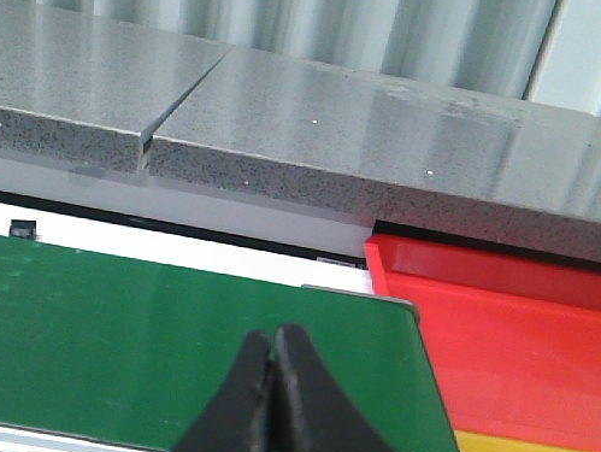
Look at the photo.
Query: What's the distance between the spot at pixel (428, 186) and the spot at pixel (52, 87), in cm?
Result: approximately 38.2 cm
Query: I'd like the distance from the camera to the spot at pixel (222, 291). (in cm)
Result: approximately 36.0 cm
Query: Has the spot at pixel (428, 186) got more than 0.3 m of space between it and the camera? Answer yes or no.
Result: yes
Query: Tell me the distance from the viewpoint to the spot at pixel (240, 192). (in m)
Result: approximately 0.535 m
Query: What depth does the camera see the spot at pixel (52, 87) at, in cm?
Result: approximately 58.6 cm
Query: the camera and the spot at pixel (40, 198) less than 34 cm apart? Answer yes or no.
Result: no
